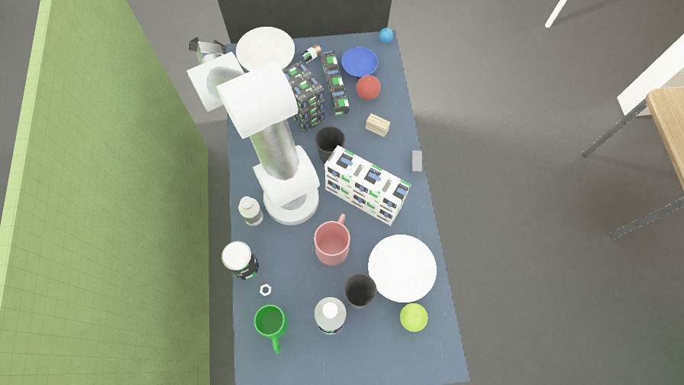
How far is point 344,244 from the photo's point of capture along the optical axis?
1.11 metres

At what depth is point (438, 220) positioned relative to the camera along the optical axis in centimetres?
182.6

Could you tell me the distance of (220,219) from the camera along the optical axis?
5.929 ft

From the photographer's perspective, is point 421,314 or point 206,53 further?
point 206,53

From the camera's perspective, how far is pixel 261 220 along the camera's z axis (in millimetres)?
1127

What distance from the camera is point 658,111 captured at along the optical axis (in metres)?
1.51

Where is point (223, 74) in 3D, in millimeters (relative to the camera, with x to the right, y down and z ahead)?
(-258, -257, 946)

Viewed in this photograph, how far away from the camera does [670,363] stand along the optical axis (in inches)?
64.26

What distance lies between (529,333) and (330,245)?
1012 millimetres

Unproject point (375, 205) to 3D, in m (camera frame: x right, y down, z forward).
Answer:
(0.082, 0.033, 1.073)

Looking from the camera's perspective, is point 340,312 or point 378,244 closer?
point 340,312

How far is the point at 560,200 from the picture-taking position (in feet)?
6.14

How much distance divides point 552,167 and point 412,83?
0.74 m

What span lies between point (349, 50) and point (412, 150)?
1.240 feet

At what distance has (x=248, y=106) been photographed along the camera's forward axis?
0.79 m

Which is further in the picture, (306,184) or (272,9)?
(272,9)

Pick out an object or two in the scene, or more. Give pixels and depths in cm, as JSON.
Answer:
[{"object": "battery", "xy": [311, 53], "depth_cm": 130.2}, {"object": "box", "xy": [365, 185], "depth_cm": 100.4}, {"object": "bottle", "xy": [330, 315], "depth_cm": 86.8}, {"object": "can", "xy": [240, 260], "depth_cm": 97.0}]

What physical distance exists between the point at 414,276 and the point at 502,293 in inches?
31.60
